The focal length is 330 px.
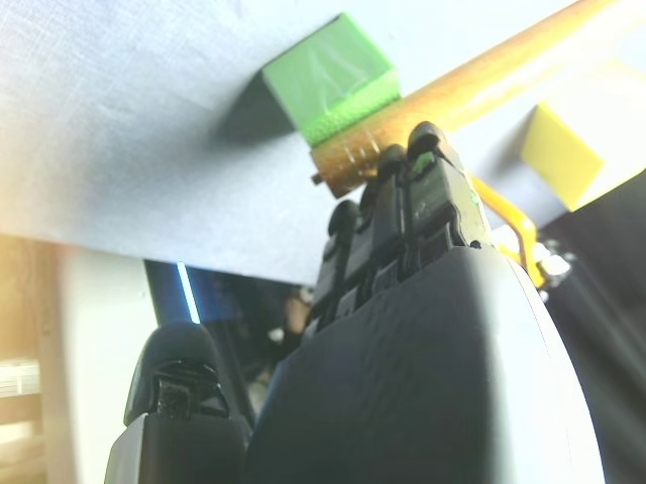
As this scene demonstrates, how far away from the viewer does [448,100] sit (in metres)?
0.176

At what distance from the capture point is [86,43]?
0.154 meters

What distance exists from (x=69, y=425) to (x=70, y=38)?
0.567 m

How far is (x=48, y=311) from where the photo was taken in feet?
1.964

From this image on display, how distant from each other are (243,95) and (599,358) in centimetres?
100.5

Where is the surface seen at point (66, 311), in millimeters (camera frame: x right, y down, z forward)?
(-484, 93, 568)

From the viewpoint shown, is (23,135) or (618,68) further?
(618,68)

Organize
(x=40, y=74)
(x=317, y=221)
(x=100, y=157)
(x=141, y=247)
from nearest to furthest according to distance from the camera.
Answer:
(x=40, y=74) → (x=100, y=157) → (x=141, y=247) → (x=317, y=221)

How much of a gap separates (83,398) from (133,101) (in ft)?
1.733

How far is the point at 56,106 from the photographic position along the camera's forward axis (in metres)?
0.169

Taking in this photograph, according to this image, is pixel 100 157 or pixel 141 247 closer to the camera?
pixel 100 157

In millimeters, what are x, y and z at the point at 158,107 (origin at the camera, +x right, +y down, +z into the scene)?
(-110, -89, 195)

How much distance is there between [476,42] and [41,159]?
312mm

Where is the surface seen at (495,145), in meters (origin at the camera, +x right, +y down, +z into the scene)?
(0.183, -0.137, 0.407)

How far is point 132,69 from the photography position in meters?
0.172

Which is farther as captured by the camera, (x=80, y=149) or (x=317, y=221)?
(x=317, y=221)

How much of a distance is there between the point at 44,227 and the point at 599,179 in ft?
1.631

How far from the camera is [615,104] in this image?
13.56 inches

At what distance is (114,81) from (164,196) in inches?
3.63

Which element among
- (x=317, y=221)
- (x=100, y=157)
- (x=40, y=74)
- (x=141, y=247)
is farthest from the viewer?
(x=317, y=221)

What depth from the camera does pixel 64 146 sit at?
7.36 inches

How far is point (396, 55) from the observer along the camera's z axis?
241 millimetres

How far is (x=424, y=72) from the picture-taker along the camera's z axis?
265mm
